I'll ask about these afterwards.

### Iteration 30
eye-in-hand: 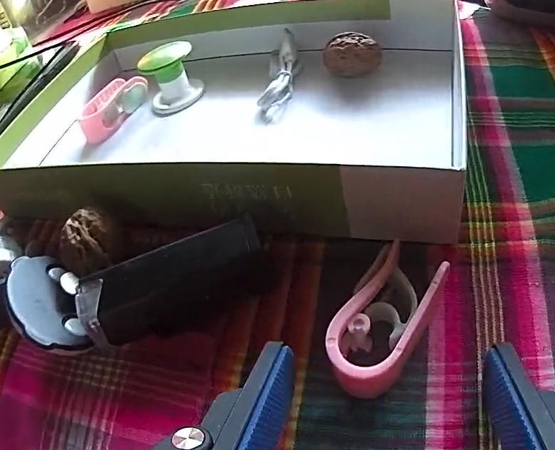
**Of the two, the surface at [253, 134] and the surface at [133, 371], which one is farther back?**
The surface at [253, 134].

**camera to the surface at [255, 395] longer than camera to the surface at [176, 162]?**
No.


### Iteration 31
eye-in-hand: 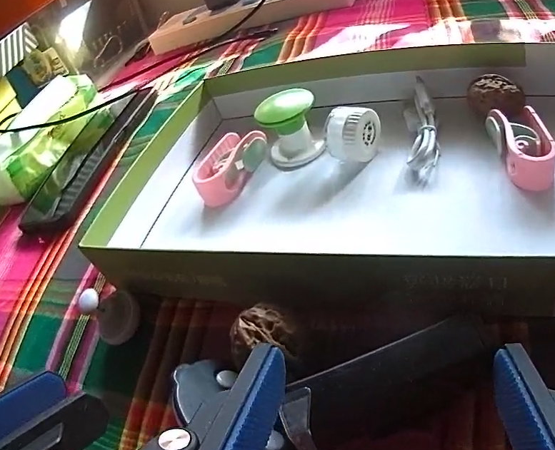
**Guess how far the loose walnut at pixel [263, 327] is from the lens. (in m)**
Approximately 0.139 m.

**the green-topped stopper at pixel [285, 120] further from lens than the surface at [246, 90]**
No.

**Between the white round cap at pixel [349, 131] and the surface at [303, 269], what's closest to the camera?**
The surface at [303, 269].


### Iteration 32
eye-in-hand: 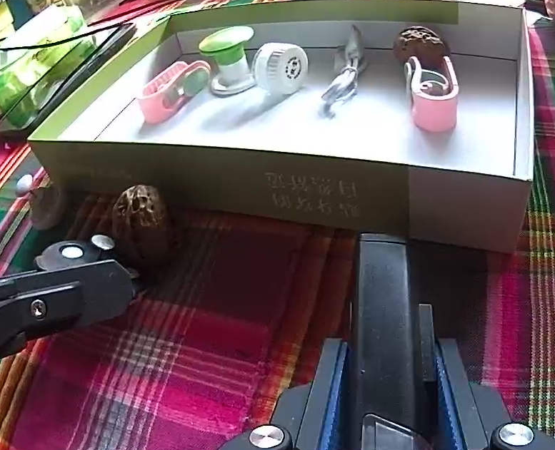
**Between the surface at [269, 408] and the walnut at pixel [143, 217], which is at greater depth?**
The walnut at pixel [143, 217].


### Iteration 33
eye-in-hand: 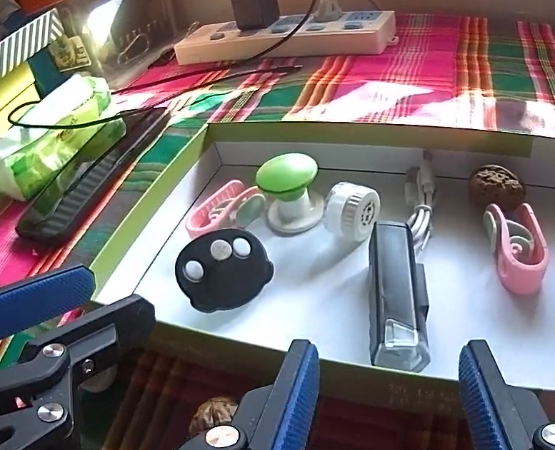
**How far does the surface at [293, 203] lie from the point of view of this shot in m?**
Approximately 0.235 m.

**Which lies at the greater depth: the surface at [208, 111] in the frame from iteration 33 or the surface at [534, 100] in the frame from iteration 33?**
The surface at [208, 111] in the frame from iteration 33.

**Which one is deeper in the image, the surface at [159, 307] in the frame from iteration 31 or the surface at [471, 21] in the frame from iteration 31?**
The surface at [471, 21] in the frame from iteration 31.

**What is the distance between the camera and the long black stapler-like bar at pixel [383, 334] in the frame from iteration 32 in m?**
Approximately 0.104 m.

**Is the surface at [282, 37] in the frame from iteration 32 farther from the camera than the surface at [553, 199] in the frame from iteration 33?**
Yes.

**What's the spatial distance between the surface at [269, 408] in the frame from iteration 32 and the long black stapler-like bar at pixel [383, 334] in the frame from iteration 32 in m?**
Approximately 0.046 m.

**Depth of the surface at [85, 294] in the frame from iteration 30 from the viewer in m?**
Approximately 0.135 m.

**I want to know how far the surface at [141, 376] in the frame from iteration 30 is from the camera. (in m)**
Approximately 0.140 m.

